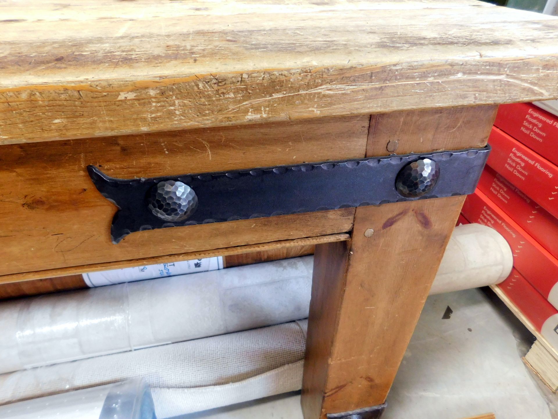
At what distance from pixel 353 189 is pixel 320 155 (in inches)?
2.1

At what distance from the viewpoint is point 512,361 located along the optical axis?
1046 mm

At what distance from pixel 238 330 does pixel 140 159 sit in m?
0.73

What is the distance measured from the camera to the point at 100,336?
0.88 metres

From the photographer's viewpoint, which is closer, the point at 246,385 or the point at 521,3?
the point at 246,385

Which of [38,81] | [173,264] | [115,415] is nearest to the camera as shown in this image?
[38,81]

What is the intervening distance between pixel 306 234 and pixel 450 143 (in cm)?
18

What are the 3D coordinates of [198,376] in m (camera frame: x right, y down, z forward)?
(-0.19, 0.39, 0.84)

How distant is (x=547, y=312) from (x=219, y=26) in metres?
1.12

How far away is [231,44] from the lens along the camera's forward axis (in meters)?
0.33

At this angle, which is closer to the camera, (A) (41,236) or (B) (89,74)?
(B) (89,74)

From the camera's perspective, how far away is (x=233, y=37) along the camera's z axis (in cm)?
35

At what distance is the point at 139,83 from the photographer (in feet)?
0.86

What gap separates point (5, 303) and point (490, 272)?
1.38 m

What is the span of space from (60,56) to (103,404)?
72 centimetres

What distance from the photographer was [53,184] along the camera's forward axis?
319 millimetres

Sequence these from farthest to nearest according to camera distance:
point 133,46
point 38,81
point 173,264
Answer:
point 173,264, point 133,46, point 38,81

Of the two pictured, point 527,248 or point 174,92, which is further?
point 527,248

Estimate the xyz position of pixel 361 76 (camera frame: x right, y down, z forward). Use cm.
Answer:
(7, -11, 29)

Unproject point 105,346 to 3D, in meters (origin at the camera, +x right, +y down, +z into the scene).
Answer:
(-0.43, 0.34, 0.89)

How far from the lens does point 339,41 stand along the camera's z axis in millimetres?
336

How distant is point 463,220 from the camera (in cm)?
136

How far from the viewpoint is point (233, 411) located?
3.01 feet
